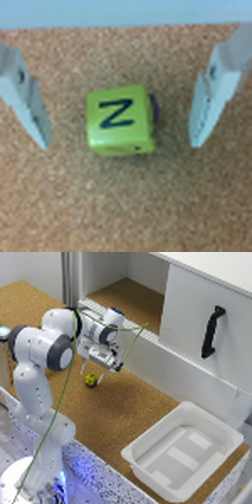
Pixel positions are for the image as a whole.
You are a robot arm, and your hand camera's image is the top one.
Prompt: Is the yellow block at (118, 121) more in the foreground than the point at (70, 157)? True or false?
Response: True

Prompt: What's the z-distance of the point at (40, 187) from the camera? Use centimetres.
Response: 25.3

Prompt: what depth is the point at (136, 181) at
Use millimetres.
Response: 238

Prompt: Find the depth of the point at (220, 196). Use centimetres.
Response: 22.3

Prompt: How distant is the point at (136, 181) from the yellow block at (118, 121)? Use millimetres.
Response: 73

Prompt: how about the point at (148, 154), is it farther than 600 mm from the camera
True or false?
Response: False

